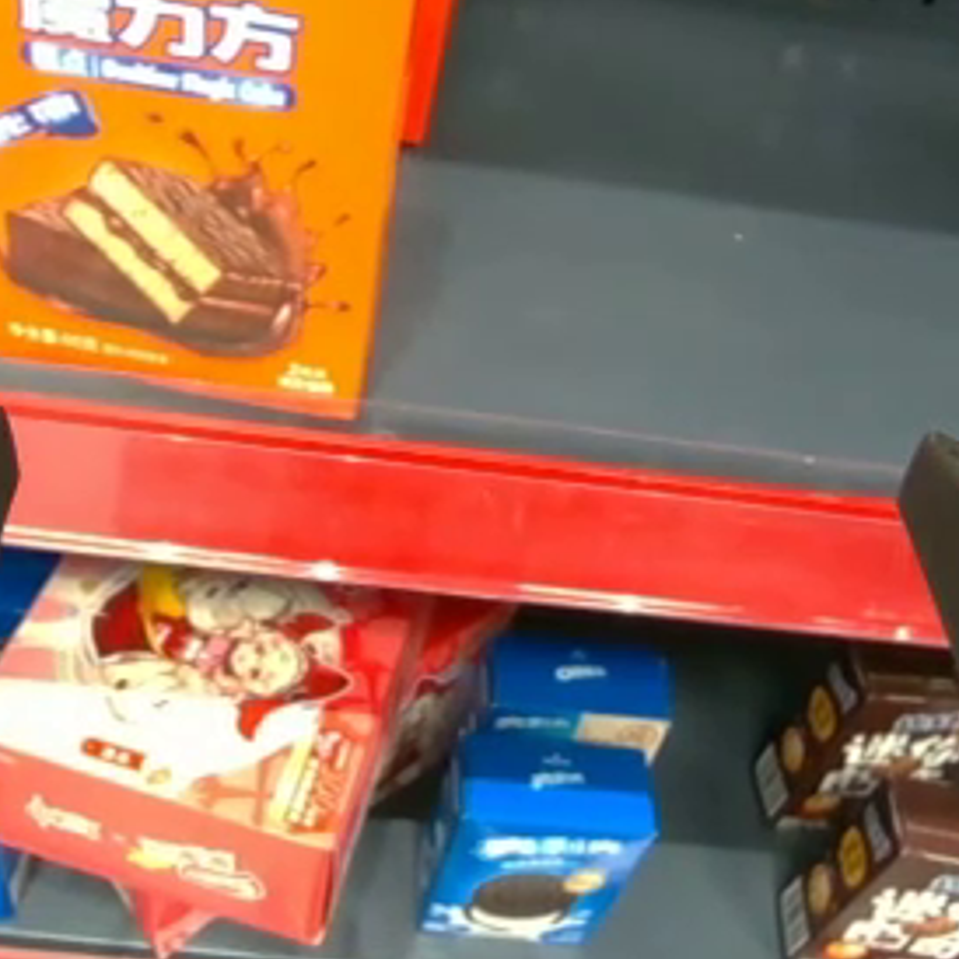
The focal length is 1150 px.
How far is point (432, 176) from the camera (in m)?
0.374
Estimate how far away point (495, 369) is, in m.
0.315
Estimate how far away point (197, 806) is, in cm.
41.7
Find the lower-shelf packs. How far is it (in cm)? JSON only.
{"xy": [295, 754], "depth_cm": 43.4}
